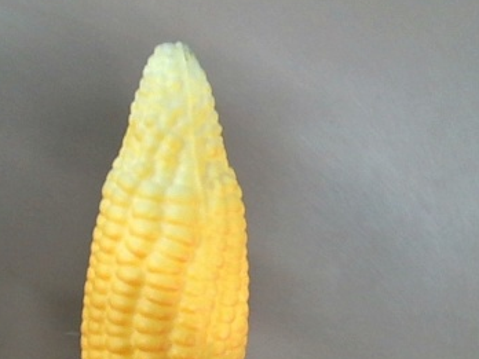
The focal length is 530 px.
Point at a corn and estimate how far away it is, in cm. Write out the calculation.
Position in the image: (164, 319)
Edge pixels: (84, 299), (247, 299)
Span in pixels = 247 − 84 = 163 px
Actual span ≈ 4.1 cm
Distance = focal length × actual span / span in pixels = 530 × 4.1 / 163 = 13.3 cm
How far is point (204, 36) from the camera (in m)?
0.23
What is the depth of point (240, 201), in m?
0.14
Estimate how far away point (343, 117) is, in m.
0.23
